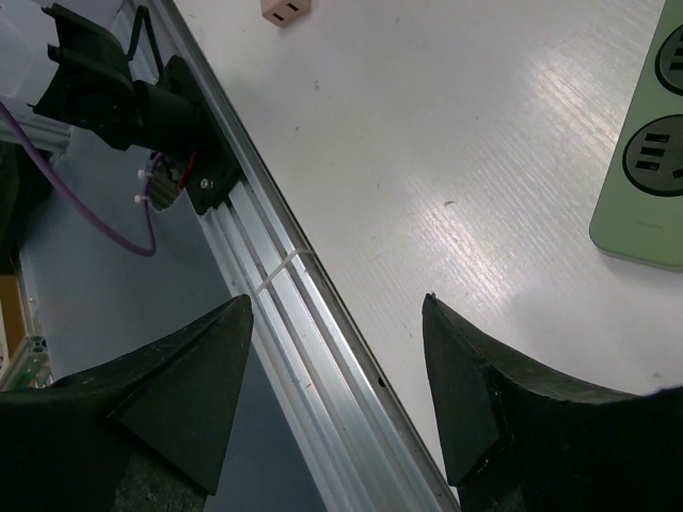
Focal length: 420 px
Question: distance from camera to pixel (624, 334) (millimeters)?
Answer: Around 214 mm

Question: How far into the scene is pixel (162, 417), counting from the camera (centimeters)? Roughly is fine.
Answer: Around 8 cm

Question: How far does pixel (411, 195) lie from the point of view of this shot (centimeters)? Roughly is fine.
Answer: Around 29 cm

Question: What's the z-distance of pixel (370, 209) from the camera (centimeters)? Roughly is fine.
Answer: Around 31 cm

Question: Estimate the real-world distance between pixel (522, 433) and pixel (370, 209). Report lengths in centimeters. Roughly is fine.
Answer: Around 26 cm

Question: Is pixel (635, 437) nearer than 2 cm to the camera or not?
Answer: No

